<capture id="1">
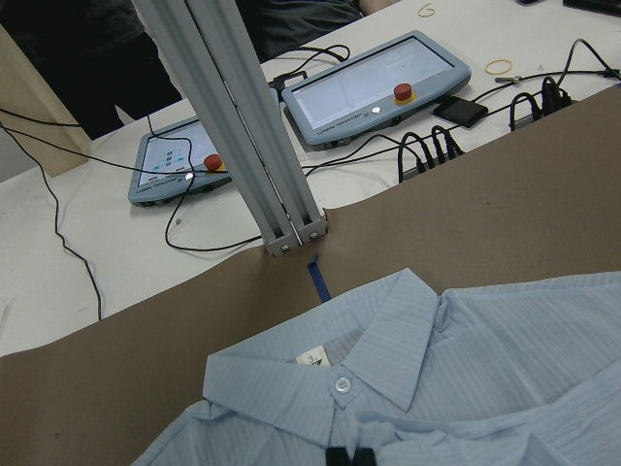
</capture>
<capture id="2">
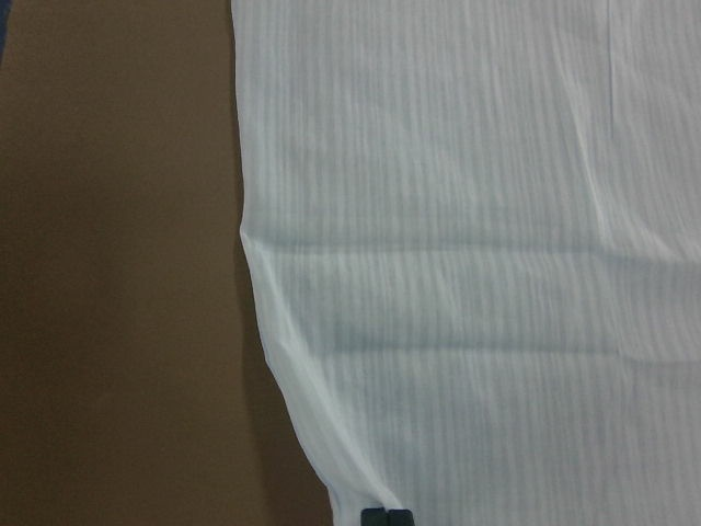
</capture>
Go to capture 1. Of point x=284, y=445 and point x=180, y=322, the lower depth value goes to point x=284, y=445.
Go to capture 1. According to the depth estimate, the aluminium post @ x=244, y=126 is 14.7 inches from the camera.
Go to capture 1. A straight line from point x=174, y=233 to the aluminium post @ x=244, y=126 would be 16.1 inches long.
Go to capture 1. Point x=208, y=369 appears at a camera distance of 16.0 inches.
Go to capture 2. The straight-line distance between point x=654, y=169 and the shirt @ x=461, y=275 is 4.0 inches.
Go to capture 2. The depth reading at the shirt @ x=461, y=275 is 8.3 inches.
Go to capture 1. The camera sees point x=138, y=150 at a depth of 35.3 inches.
